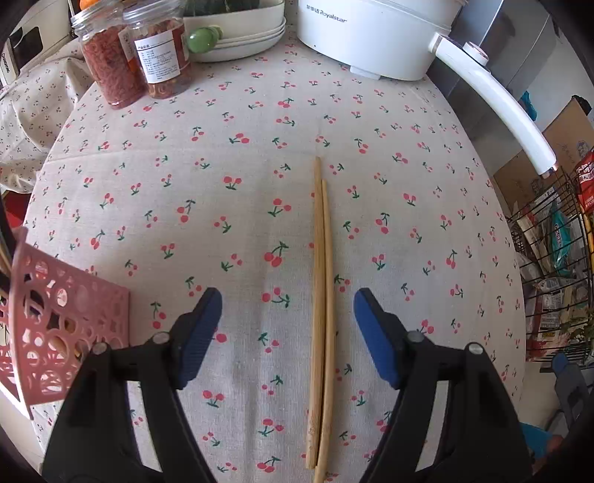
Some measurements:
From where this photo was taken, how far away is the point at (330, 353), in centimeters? The point at (330, 353) sits about 12.7cm away.
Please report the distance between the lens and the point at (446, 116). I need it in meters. Depth: 0.234m.
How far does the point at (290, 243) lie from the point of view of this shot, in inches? The camera is 6.1in from the point at (290, 243).
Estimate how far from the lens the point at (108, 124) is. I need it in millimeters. 179mm or so.
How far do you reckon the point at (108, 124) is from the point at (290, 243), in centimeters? I get 24.6cm.
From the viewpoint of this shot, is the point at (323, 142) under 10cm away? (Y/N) N.
